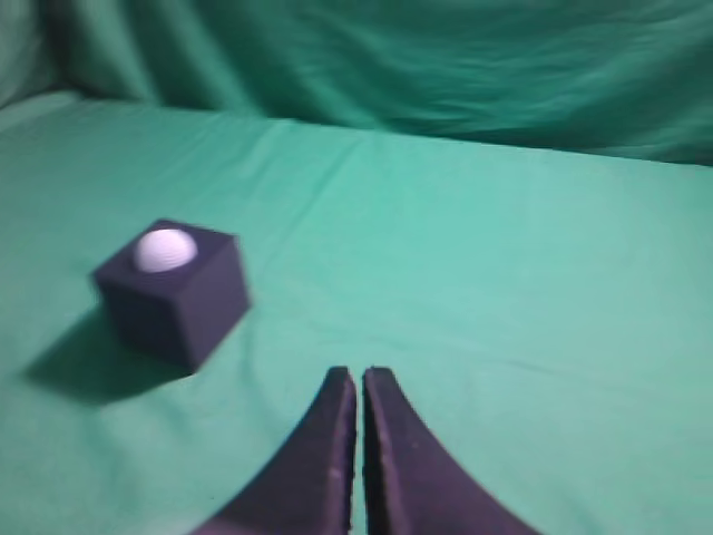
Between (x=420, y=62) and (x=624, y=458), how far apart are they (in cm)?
54.6

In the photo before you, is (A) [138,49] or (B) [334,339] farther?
(A) [138,49]

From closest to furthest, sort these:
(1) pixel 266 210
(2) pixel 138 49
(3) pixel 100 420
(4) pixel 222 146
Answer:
(3) pixel 100 420 → (1) pixel 266 210 → (4) pixel 222 146 → (2) pixel 138 49

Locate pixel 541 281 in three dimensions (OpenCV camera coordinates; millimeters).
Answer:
(167, 31, 501)

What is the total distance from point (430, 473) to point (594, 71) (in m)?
0.688

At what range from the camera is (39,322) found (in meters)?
0.501

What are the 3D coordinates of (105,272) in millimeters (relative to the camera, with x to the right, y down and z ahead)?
(-192, 19, 416)

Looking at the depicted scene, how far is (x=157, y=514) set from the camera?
34.7cm

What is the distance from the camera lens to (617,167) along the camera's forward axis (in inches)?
25.54

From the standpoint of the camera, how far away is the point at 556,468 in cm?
35.6

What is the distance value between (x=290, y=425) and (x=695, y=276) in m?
0.375

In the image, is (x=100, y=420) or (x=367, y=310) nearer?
(x=100, y=420)

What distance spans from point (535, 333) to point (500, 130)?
37.5 cm

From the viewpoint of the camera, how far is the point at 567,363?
423 mm

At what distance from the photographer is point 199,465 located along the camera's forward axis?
374 millimetres

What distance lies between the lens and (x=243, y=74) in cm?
84.3

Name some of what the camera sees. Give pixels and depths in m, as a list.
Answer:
- ball [164, 249]: 0.414 m

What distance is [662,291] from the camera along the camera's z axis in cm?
47.9
